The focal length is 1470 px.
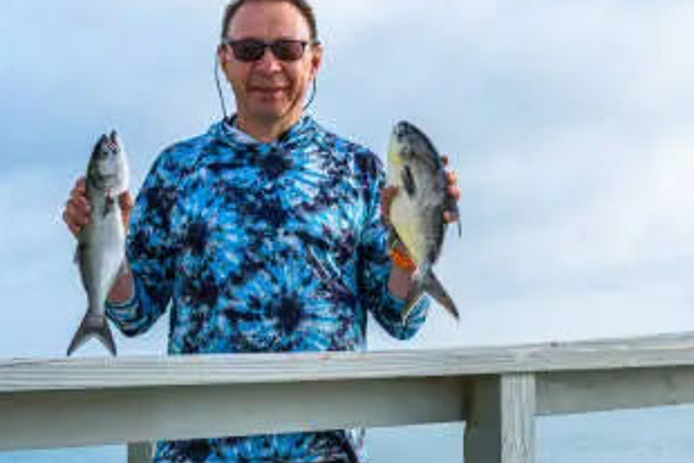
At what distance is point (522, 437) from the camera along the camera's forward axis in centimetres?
270

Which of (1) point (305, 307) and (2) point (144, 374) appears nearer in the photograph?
(2) point (144, 374)

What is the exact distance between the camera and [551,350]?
2.76m

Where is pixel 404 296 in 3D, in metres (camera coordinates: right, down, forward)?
(0.13, 0.15, 3.38)

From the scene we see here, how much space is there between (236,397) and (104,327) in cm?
84

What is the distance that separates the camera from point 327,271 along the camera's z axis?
134 inches

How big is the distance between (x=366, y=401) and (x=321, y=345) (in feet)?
2.49

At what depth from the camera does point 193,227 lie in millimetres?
3485

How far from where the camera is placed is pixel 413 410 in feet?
8.66

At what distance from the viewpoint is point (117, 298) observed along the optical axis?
11.7ft

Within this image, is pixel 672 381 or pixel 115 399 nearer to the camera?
pixel 115 399

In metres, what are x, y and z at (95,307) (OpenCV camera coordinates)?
(-0.54, 0.16, 3.16)

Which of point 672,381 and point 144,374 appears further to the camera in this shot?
point 672,381

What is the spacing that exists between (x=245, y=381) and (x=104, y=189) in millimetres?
889

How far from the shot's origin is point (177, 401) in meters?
2.34

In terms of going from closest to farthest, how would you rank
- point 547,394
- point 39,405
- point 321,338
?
point 39,405, point 547,394, point 321,338

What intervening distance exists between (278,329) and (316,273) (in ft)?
0.52

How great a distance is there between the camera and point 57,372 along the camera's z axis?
2.12m

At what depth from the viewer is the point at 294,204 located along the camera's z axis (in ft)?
11.2

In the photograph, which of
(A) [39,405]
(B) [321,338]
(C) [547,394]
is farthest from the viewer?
(B) [321,338]

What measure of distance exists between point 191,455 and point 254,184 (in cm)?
65

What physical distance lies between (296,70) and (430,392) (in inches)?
46.4

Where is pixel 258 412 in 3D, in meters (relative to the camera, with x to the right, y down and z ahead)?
(-0.15, 0.30, 2.43)
